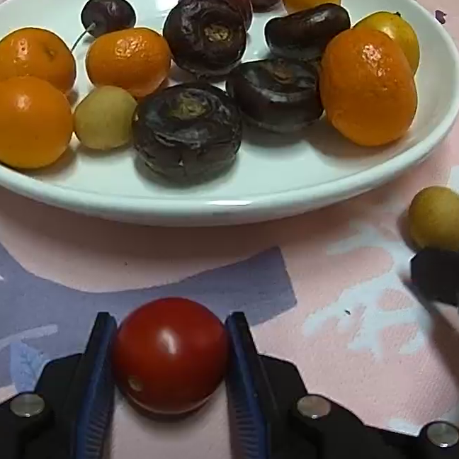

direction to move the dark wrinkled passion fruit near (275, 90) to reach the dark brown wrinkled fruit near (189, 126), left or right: left
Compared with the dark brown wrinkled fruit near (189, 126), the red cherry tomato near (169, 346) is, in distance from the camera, closer.
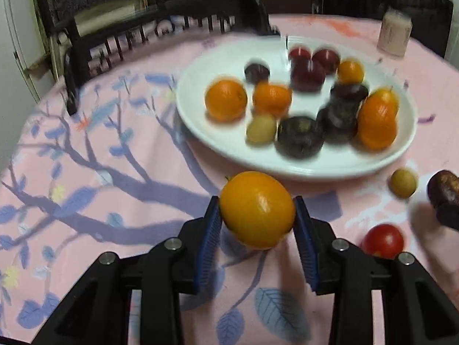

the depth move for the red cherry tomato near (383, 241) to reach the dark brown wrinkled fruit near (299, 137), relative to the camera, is farther
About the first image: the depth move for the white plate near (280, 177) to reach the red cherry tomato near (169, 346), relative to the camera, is closer
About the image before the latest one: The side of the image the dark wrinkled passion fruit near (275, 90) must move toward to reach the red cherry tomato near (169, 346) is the left.
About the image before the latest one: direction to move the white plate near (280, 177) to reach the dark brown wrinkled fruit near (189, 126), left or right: left
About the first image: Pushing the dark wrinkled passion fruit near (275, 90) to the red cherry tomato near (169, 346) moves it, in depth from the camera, closer
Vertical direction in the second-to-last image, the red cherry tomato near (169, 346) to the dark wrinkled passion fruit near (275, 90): up.
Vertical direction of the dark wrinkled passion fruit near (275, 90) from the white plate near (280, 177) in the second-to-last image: up
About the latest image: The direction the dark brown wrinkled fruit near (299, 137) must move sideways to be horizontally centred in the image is left.
